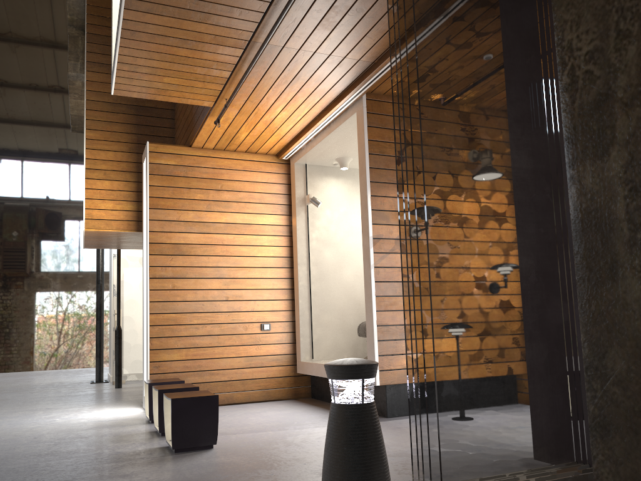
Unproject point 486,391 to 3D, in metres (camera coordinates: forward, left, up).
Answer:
(2.45, -0.73, -0.54)

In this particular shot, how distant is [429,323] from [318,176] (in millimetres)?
4826

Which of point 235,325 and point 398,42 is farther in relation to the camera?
point 235,325

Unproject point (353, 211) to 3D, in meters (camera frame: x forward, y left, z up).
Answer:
(7.19, -0.43, 0.74)

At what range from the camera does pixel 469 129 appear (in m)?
2.58

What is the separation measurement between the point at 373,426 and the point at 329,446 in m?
0.23

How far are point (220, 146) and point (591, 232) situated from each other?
6350 mm

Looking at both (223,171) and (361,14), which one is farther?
(223,171)

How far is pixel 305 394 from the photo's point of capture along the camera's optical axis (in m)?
6.84

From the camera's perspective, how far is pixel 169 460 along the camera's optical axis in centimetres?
375

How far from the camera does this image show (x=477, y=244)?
2.52m

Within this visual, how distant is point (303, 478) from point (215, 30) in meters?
3.17

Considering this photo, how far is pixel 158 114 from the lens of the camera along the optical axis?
7706 mm

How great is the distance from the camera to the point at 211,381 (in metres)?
6.41

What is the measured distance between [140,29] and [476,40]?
257cm

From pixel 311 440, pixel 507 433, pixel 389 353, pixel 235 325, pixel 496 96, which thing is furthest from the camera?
pixel 235 325

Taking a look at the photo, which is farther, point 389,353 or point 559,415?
point 389,353

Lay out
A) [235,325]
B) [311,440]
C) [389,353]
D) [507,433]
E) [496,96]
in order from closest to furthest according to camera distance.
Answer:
[507,433], [496,96], [311,440], [389,353], [235,325]

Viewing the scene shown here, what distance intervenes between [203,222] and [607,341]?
246 inches

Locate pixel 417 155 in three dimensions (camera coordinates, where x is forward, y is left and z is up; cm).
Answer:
(254, -45, 52)

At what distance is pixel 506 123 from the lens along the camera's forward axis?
2674 mm

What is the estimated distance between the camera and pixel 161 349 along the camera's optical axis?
20.5 ft

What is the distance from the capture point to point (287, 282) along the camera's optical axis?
6911 millimetres
